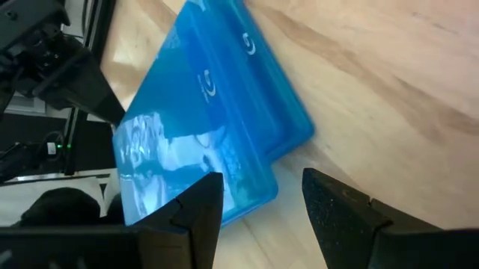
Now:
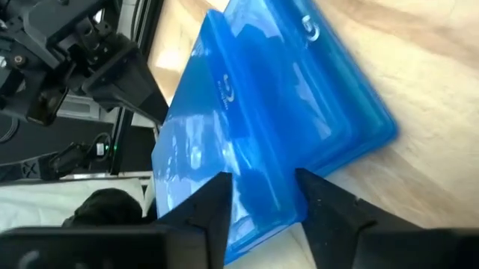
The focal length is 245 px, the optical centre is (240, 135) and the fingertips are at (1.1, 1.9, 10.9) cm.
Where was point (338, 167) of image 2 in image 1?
[276, 160]
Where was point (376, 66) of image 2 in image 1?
[304, 78]
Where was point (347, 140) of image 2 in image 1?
[282, 138]
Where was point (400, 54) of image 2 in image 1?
[321, 70]
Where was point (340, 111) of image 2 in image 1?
[276, 115]
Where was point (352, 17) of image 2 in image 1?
[288, 36]
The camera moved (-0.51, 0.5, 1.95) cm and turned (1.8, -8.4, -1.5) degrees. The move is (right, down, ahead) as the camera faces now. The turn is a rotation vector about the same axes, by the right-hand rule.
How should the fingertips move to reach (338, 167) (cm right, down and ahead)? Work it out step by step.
Same point in image 1: (276, 160)
Lens distortion: small
Corrected for the turn = (276, 160) rotated by (-1.8, 8.4, 1.5) degrees = (313, 170)
Parallax in x = 313 - 338 = -25 px
Pixels from centre = 313 - 240 = 73 px
Depth = (focal length · move right - pixels from centre · move ahead) / parallax = (245 · (-0.51) - 73 · 1.95) / (-25) = (-124.95 - 142.35) / (-25) = -267.3 / (-25) = 10.7 cm
Right of the camera = (x - centre x) · depth / focal length = (338 - 240) · 10.7 / 245 = 4.3 cm
Down from the camera = (y - centre y) · depth / focal length = (167 - 135) · 10.7 / 245 = 1.4 cm
From the fingertips = (right, down, depth) - fingertips = (4.3, 1.4, 10.7) - (1.1, 1.9, 10.9) = (3.2, -0.5, -0.2) cm
Would the fingertips close on that exact spot? maybe
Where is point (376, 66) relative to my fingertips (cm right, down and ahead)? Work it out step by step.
Same point in image 1: (304, 78)
Lens distortion: small
Corrected for the turn = (304, 78) rotated by (-1.8, 8.4, 1.5) degrees = (345, 86)
Parallax in x = 345 - 376 = -31 px
Pixels from centre = 345 - 240 = 105 px
Depth = (focal length · move right - pixels from centre · move ahead) / parallax = (245 · (-0.51) - 105 · 1.95) / (-31) = (-124.95 - 204.75) / (-31) = -329.7 / (-31) = 10.6 cm
Right of the camera = (x - centre x) · depth / focal length = (376 - 240) · 10.6 / 245 = 5.9 cm
Down from the camera = (y - centre y) · depth / focal length = (66 - 135) · 10.6 / 245 = -3.0 cm
From the fingertips = (right, down, depth) - fingertips = (5.9, -3.0, 10.6) - (1.1, 1.9, 10.9) = (4.8, -4.9, -0.3) cm
Would the fingertips close on that exact spot? no
